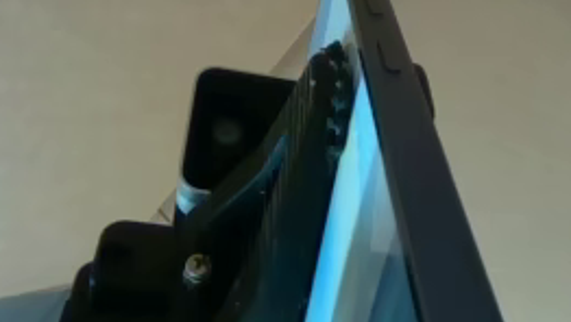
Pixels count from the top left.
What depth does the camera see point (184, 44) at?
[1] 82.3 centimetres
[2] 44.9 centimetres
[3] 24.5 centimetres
1

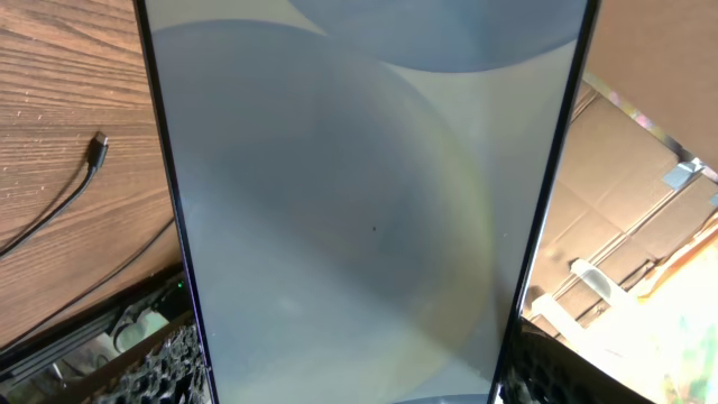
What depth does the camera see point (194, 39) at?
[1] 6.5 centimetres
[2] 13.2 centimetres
1

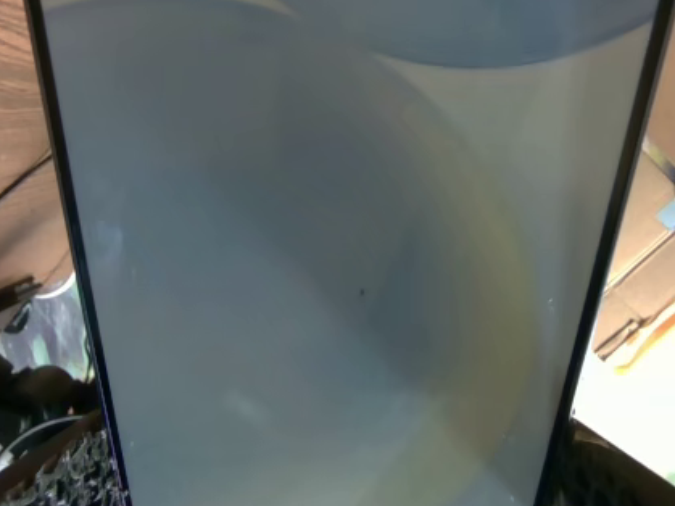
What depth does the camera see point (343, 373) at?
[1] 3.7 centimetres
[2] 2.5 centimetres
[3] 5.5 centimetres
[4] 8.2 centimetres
4

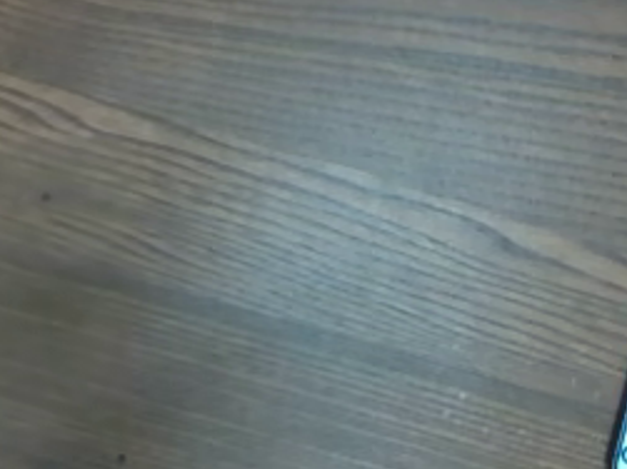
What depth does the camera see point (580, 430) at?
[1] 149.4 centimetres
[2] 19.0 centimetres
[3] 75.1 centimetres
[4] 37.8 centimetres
4

